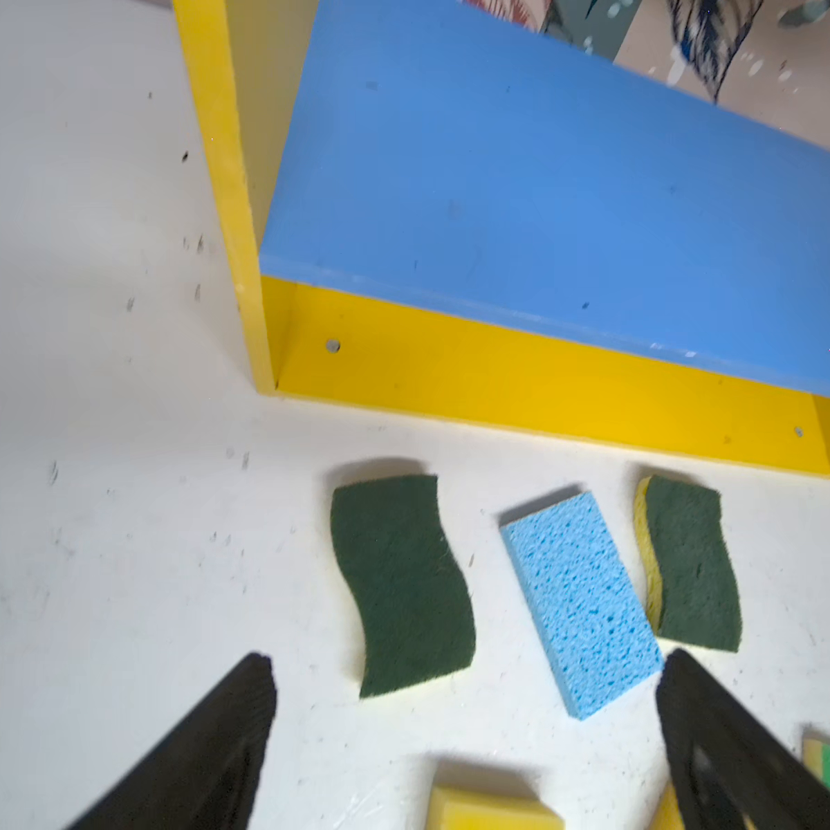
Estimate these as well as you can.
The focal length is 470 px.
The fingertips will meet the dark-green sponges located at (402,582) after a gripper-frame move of 36mm left, 124mm down and 140mm forward.
